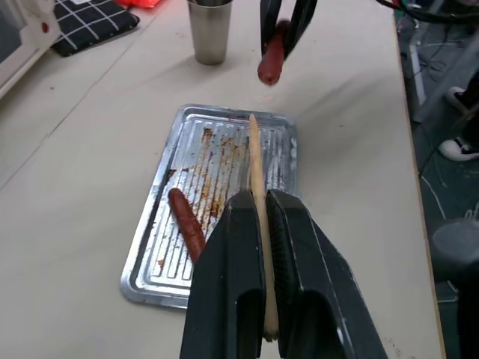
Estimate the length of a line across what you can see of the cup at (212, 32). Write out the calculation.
Physical size ≈ 5.0 cm
Opposite edges: (191, 32), (228, 32)
Size in the image = 228 - 191 = 37 px
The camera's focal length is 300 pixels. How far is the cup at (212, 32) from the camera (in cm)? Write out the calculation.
Depth = focal length × physical size / size in the image = 300 × 5.0 / 37 = 40.5 cm
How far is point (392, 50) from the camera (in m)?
0.481
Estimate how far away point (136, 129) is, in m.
0.334
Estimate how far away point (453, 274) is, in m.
0.382
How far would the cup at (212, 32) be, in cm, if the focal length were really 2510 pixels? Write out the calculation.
Depth = focal length × physical size / size in the image = 2510 × 5.0 / 37 = 339.2 cm
